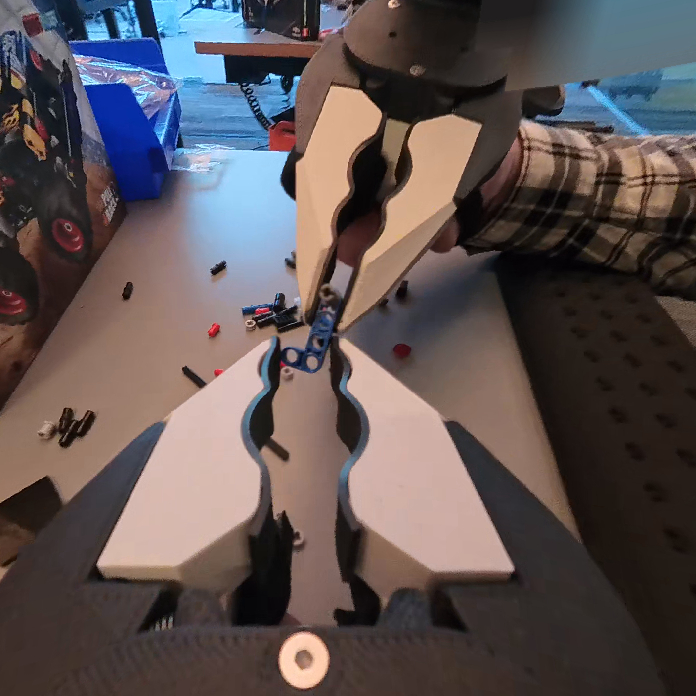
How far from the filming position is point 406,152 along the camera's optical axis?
168 mm

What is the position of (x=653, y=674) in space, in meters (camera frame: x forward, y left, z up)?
(0.052, -0.039, -0.042)

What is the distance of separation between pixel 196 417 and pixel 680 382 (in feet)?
0.872

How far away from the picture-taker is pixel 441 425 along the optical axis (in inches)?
3.70

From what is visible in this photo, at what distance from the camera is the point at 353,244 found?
0.231 m

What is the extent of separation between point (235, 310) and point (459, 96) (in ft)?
0.622

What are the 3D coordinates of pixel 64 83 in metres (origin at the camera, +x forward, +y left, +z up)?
(0.295, 0.212, 0.195)

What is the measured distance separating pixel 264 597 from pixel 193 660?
133 mm

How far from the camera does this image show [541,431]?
23.4 centimetres

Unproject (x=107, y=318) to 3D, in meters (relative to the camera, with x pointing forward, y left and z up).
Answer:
(0.280, 0.179, 0.021)

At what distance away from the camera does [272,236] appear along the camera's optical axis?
1.234 feet

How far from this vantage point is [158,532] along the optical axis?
63 millimetres

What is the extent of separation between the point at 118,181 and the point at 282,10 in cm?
136.2

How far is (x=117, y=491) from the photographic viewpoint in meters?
0.070

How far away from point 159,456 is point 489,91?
18.9 centimetres

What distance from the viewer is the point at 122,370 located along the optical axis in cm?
24.6

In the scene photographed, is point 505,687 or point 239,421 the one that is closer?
point 505,687

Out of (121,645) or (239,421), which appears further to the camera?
(239,421)

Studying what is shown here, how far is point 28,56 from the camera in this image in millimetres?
257

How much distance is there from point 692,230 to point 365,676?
0.366 m
